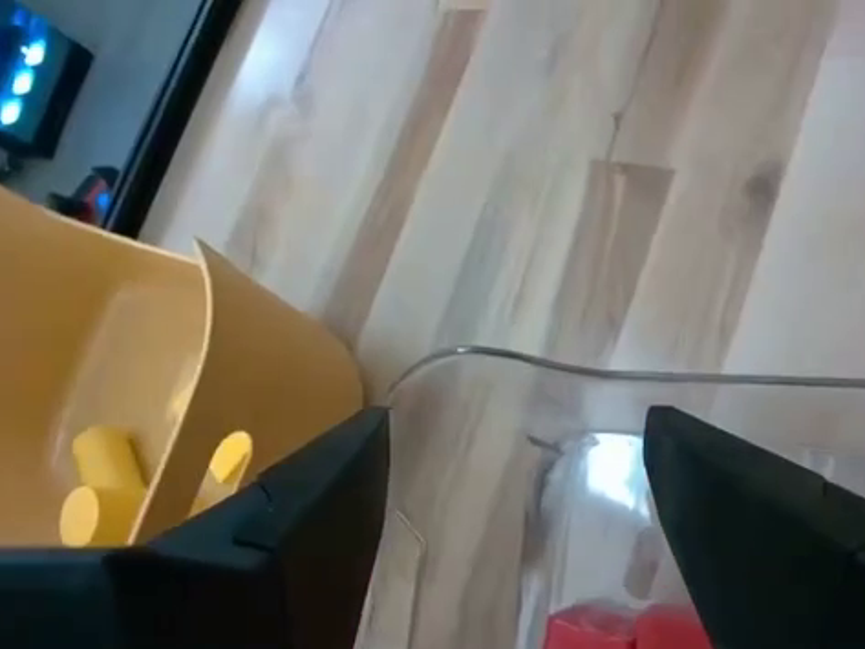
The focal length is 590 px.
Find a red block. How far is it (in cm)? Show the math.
Pixel: (593, 627)
Endpoints: (547, 630), (635, 630)
Apparent size = 635 - 547 = 88 px
Real size ≈ 3.3 cm
Depth = focal length * real size / apparent size = 590 * 3.3 / 88 = 22.1 cm
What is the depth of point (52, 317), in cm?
39.4
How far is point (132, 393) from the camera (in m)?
0.387
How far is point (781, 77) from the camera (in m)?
0.251
